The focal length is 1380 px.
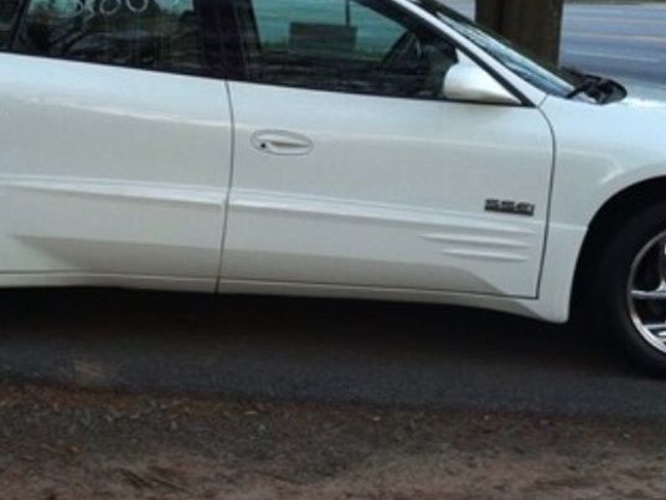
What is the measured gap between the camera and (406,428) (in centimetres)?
476

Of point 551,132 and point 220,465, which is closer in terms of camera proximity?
point 220,465

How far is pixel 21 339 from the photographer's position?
215 inches

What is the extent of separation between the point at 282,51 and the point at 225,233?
0.74 metres

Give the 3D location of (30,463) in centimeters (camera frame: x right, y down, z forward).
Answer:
(-93, 66, 426)

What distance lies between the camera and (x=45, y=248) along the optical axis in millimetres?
5271

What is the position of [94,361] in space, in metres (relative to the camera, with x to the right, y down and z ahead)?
(-0.91, 0.43, 5.25)

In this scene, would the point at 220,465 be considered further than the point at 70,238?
No

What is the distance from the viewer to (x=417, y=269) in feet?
17.3

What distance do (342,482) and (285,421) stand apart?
56 centimetres

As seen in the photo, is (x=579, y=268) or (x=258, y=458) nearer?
(x=258, y=458)

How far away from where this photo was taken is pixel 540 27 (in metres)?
11.3

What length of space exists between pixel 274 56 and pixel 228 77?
8.0 inches

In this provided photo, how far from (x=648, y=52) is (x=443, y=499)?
23.2m

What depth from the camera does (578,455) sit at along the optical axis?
462 centimetres

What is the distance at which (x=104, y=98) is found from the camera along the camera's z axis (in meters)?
5.18

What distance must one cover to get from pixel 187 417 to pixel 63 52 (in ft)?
5.02

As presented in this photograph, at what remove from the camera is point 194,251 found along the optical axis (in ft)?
17.3

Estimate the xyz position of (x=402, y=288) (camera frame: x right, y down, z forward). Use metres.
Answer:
(0.26, 0.15, 5.35)

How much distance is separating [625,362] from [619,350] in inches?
3.2

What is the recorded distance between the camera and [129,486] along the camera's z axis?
413 centimetres
